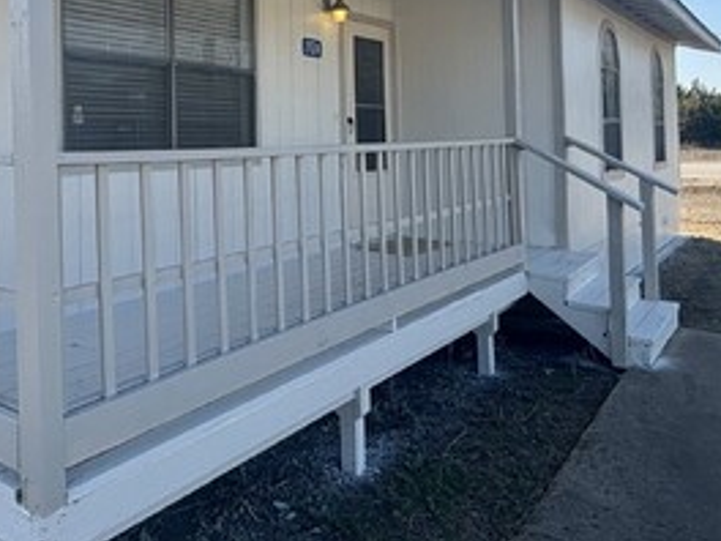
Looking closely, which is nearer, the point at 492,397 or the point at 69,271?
the point at 69,271

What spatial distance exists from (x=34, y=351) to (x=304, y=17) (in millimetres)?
4637

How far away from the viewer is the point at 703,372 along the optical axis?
6.04 meters

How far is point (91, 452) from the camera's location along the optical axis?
7.68 feet

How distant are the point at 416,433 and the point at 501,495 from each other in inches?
29.1

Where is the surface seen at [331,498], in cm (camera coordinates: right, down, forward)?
(-20, 106, 389)

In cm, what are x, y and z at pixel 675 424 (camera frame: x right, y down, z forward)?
(176, 82, 511)

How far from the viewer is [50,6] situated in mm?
1964

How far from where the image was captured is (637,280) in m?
7.48

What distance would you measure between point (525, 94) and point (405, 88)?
45.7 inches

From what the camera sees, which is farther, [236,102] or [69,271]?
[236,102]

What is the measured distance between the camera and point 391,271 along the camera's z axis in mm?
4718

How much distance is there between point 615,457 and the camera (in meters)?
4.60

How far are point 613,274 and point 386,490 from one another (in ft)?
9.30

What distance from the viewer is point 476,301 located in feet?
17.4

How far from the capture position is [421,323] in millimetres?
4613

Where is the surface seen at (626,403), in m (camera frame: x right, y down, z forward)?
(1.58, 0.75, 5.39)

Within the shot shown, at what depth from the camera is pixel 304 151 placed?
11.0 feet

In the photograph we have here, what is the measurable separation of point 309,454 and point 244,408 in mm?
1378

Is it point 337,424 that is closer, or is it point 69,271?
point 69,271

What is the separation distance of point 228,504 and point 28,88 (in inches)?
95.9
